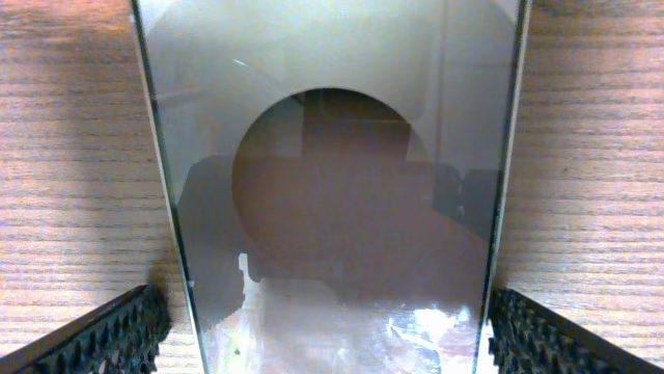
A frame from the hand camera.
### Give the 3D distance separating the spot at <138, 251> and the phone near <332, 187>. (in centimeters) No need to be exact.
6

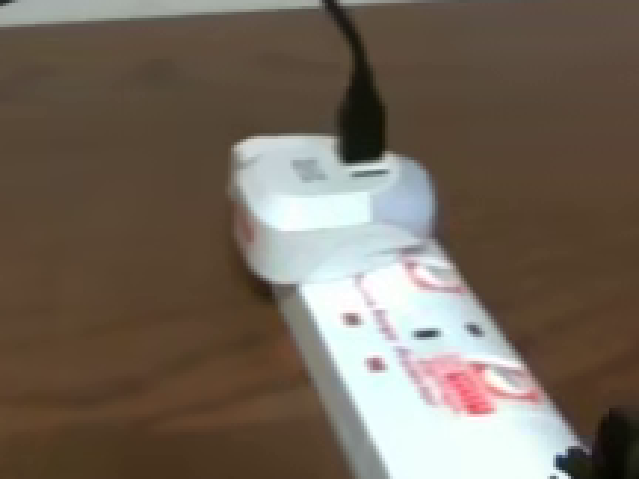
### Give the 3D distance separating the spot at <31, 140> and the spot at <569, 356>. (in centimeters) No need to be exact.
26

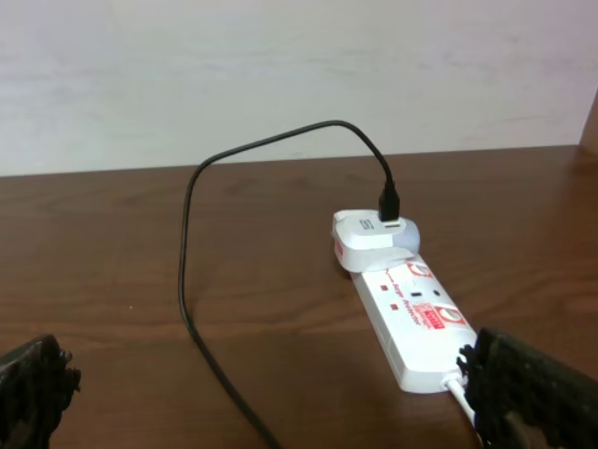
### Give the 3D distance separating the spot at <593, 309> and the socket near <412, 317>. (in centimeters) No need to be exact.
17

